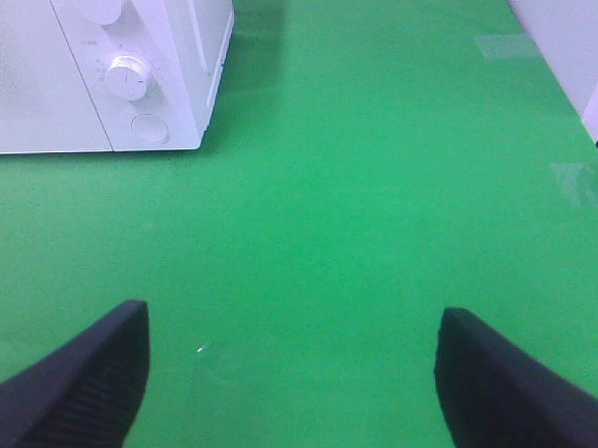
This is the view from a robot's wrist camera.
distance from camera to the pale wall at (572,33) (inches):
22
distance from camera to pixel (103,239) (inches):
18
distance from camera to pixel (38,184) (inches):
21
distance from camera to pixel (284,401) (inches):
14
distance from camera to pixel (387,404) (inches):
14
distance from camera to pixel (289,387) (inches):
14
